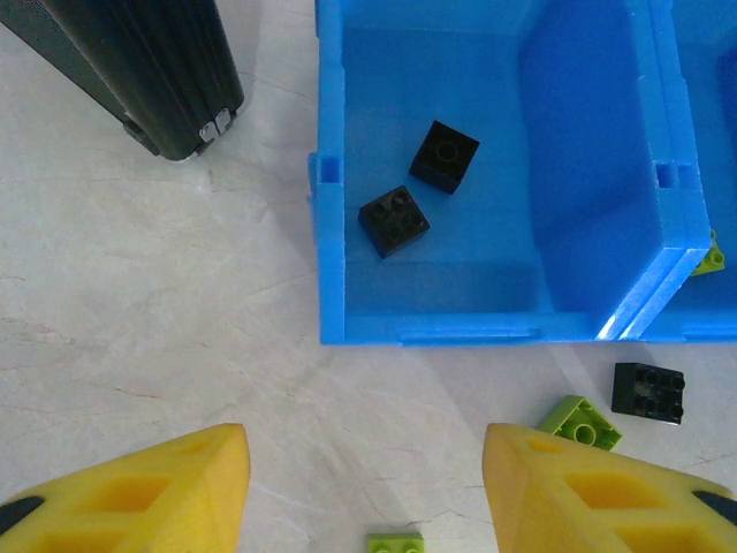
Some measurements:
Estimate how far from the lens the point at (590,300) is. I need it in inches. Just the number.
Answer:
9.4
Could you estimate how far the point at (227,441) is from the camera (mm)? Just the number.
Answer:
81
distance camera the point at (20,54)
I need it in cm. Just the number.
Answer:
29.7
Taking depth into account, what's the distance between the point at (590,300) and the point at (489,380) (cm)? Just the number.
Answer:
7.8
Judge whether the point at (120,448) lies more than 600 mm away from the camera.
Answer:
nope
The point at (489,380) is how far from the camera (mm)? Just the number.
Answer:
280
